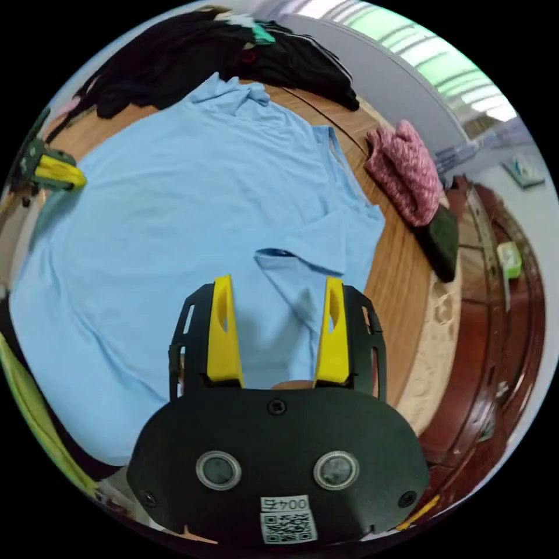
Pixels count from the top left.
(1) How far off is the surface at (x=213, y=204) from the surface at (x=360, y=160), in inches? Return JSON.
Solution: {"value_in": 17.1}
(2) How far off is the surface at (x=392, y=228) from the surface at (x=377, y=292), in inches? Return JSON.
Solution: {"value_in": 8.1}
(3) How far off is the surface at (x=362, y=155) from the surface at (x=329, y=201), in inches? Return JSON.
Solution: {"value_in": 11.3}
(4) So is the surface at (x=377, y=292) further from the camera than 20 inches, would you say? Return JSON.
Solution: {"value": false}
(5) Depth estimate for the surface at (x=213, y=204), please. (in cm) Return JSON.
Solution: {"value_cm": 20.6}
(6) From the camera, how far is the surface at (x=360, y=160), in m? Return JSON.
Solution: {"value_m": 0.356}
